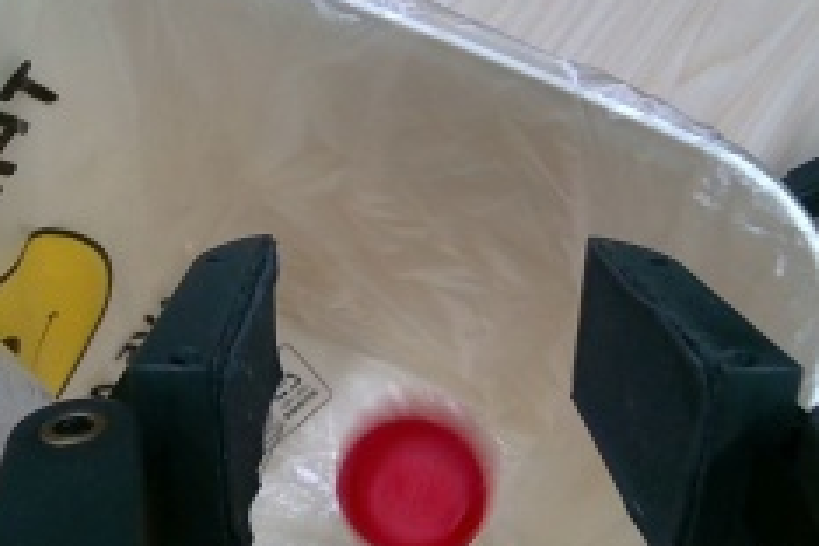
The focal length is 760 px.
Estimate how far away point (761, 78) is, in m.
0.31
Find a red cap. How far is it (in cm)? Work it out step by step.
Position in the image: (414, 484)
Edge pixels: (337, 484), (491, 484)
Size in the image = 491 − 337 = 154 px
Real size ≈ 4.6 cm
Depth = focal length × real size ÷ size in the image = 760 × 4.6 ÷ 154 = 22.7 cm
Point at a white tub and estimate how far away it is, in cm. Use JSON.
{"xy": [747, 173], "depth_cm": 11.6}
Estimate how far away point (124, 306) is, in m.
0.22
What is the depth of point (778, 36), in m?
0.33
